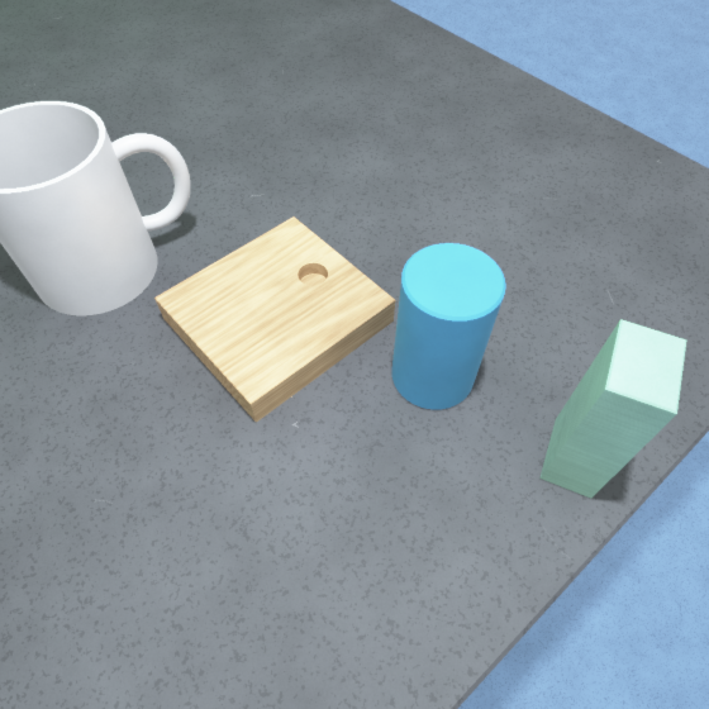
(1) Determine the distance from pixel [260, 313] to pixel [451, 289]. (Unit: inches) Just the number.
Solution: 4.8
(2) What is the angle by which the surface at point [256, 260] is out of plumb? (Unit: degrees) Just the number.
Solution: 90
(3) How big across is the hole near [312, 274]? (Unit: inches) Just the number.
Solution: 0.7
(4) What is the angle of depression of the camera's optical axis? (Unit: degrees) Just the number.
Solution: 56
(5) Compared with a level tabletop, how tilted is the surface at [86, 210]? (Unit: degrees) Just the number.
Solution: 90
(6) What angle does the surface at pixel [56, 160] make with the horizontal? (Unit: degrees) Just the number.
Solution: 90
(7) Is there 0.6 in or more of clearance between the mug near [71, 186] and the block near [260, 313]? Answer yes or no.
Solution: yes
